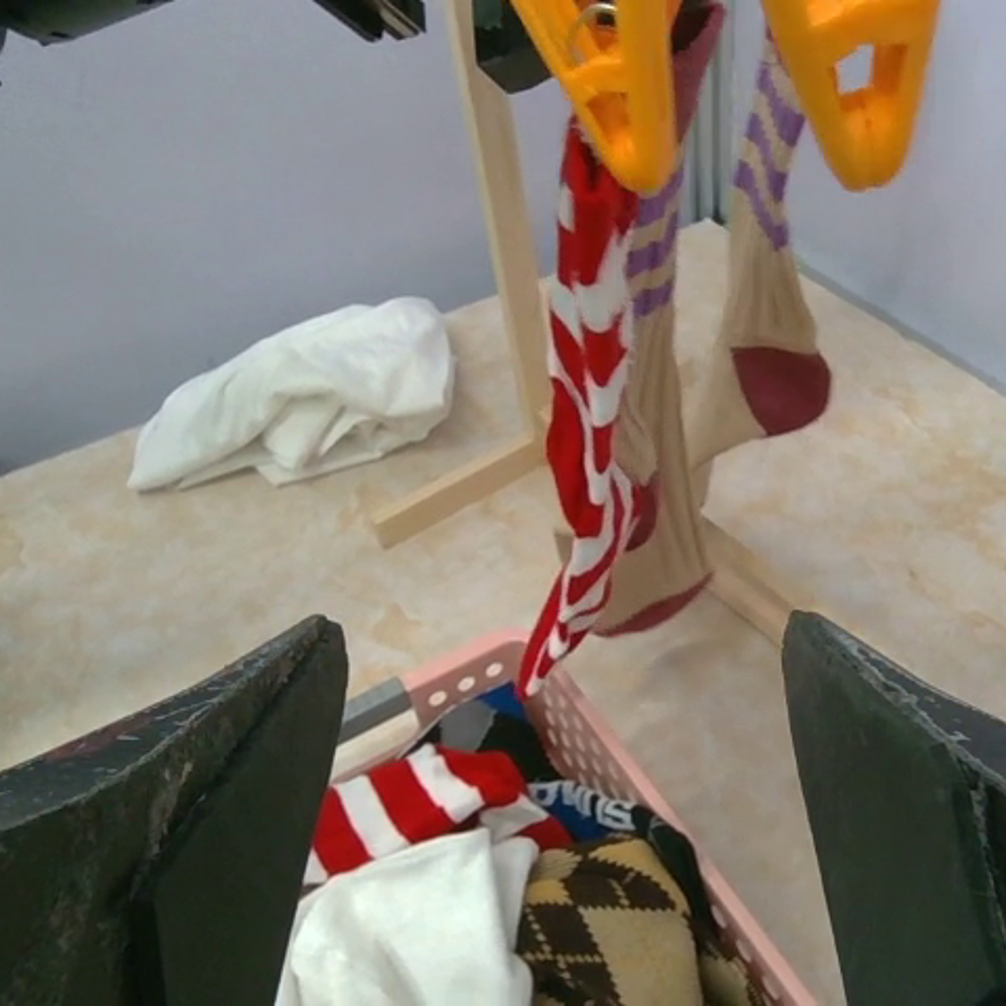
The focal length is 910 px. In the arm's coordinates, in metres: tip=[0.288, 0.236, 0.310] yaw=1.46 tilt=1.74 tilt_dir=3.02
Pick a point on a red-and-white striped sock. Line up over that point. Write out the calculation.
Red-and-white striped sock: at (443, 791)
Going straight down, the gripper lands: below the image
Gap right in the image ≈ -0.066 m
Gap up in the image ≈ 0.101 m
Image right, in the arm's axes = (cos(yaw), sin(yaw)) = (cos(1.46), sin(1.46)) = (0.111, 0.994)
Image up, in the arm's axes = (-sin(yaw), cos(yaw)) = (-0.994, 0.111)
Move = gap right × image right + gap up × image up = -0.066 × (0.111, 0.994) + 0.101 × (-0.994, 0.111) = (-0.108, -0.054) m
New position = tip + move = (0.288, 0.236) + (-0.108, -0.054) = (0.180, 0.182) m
Distance to move = √((-0.108)² + (-0.054)²) = 0.121 m
Lined up to begin with (within 0.02 m)? 0.121 ≥ 0.02, so no
